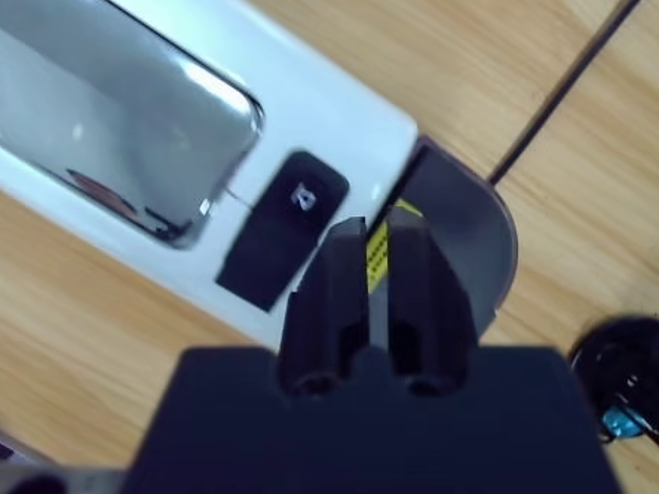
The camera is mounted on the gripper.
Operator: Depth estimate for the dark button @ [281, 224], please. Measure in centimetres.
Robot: 12.8 cm.
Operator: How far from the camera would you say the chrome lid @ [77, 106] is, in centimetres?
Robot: 12.9 cm.
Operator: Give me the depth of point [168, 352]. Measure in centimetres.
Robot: 37.6 cm.
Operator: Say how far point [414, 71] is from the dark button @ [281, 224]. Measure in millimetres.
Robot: 249 mm.
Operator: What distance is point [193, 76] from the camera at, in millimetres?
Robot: 127 mm.
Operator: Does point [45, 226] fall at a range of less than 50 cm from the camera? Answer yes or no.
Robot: Yes.
